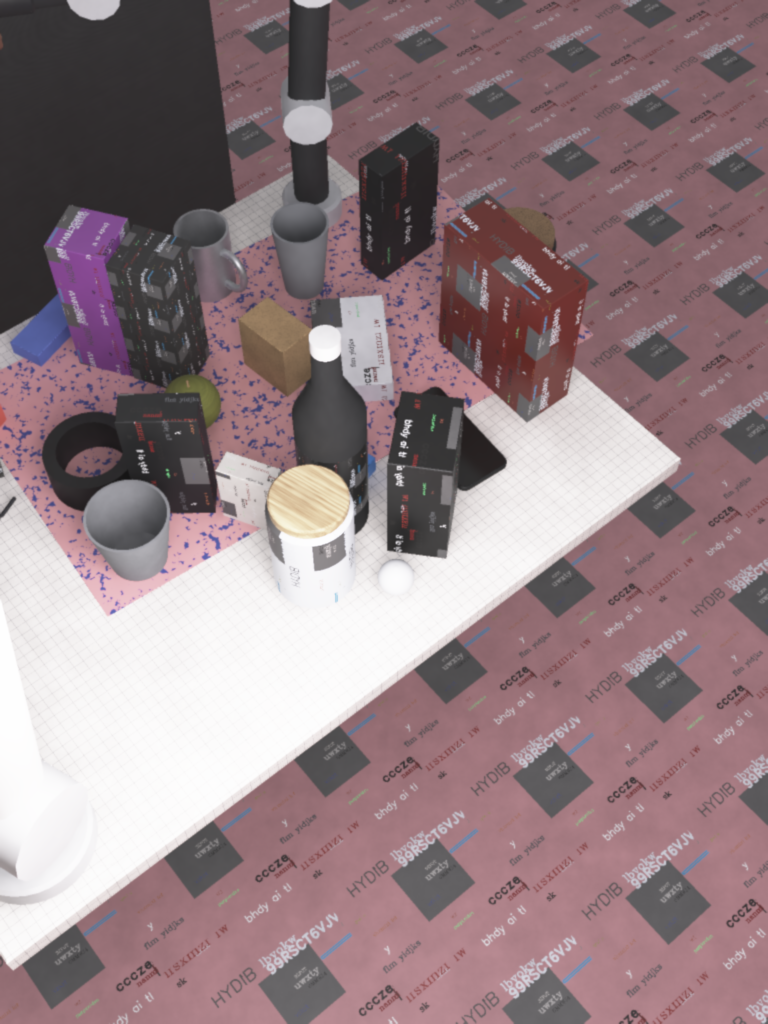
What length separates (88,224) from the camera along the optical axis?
144.5cm

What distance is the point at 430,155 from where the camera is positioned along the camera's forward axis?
156.8 centimetres

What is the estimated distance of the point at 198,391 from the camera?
1.497 metres

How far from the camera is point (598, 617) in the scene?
2.130m

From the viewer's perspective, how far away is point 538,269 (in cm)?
141.1

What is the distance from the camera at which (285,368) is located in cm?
152.5

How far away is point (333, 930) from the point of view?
1858 mm

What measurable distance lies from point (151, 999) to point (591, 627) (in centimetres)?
87.4

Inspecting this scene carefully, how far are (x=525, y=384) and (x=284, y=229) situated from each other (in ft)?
1.203

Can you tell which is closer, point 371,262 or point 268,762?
point 268,762

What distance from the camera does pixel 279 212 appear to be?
1.589 metres

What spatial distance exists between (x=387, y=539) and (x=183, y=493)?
231mm

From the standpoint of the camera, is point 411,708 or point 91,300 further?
point 411,708

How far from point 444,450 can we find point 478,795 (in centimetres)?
81.3

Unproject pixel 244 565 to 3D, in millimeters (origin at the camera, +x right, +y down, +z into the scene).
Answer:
(-154, 59, 1443)

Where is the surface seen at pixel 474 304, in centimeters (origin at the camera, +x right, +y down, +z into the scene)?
(10.3, -23.6, 149.2)

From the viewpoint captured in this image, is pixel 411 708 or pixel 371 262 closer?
pixel 371 262
